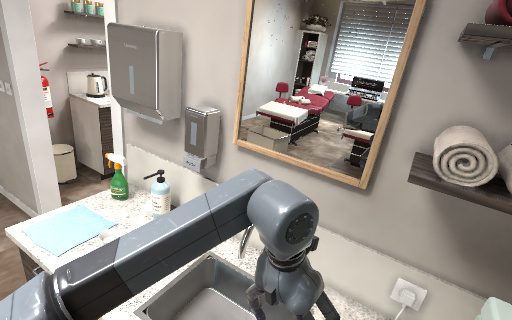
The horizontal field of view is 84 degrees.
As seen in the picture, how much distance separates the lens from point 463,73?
0.683m

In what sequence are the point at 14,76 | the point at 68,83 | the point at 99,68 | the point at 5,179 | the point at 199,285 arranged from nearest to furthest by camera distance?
1. the point at 199,285
2. the point at 14,76
3. the point at 5,179
4. the point at 68,83
5. the point at 99,68

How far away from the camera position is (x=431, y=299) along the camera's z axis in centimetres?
85.7

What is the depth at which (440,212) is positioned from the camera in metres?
0.792

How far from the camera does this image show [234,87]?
3.388 ft

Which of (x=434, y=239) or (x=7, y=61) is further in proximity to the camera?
(x=7, y=61)

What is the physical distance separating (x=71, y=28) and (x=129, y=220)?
2.629 m

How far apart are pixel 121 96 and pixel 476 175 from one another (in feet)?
3.959

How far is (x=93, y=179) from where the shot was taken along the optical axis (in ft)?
10.436

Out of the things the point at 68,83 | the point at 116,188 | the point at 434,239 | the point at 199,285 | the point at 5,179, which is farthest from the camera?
the point at 68,83

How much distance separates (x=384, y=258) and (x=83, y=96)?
10.535ft

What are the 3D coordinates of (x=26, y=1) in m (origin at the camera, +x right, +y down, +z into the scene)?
(-1.467, -1.013, 1.818)

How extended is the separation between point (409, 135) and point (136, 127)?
1.181 m

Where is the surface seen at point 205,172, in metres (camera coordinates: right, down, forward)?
(-0.218, 0.054, 1.230)

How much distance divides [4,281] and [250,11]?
2.292m

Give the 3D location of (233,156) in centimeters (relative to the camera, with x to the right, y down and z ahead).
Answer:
(-8.9, -1.4, 112.4)

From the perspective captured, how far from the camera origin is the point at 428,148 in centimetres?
76.4

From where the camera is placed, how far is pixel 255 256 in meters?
1.138

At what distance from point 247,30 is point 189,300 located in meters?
0.994

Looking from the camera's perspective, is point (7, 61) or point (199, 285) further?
point (7, 61)

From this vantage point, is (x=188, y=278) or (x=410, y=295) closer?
(x=410, y=295)

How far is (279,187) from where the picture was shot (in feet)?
1.299

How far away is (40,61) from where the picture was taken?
273.5cm
